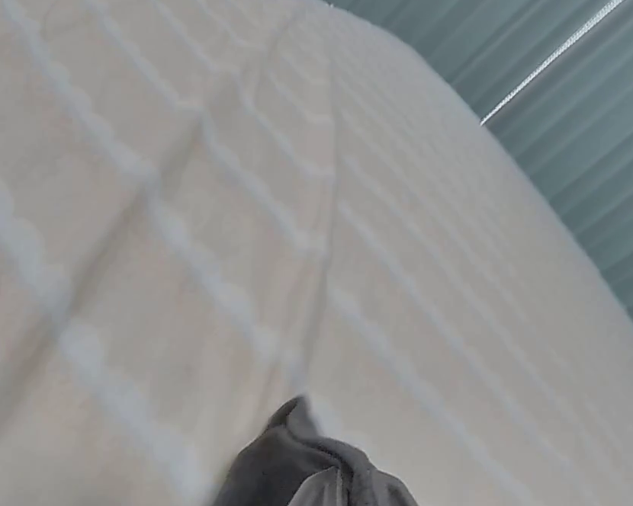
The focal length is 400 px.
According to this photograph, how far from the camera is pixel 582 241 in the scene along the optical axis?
1378 millimetres

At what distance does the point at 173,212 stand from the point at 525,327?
0.40 m

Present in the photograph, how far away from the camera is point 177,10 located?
36.7 centimetres

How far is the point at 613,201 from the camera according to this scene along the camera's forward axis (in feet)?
4.16

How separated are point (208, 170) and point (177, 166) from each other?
23 mm

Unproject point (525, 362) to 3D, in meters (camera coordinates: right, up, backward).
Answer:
(0.215, -0.112, -0.366)

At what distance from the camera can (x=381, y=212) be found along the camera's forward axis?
14.15 inches

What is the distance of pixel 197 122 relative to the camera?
266 mm

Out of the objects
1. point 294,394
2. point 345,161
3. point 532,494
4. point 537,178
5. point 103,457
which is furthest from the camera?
point 537,178

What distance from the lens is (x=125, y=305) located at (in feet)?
0.55

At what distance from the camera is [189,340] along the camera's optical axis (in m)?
0.18

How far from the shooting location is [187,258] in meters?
0.20

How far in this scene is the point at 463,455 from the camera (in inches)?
9.29

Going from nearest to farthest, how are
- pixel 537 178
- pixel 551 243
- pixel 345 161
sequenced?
pixel 345 161 < pixel 551 243 < pixel 537 178

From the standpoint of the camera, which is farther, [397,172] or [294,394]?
[397,172]

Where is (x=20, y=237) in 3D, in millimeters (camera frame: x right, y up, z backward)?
(-129, 8, -152)

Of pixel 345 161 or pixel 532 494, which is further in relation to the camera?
pixel 345 161

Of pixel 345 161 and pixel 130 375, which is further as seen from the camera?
pixel 345 161

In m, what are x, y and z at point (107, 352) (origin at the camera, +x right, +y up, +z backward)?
(-0.087, -0.040, -0.151)

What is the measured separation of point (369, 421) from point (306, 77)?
0.39 meters

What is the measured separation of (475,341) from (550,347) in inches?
7.25

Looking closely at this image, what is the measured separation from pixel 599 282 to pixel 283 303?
3.510ft

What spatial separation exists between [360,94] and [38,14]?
0.40 meters
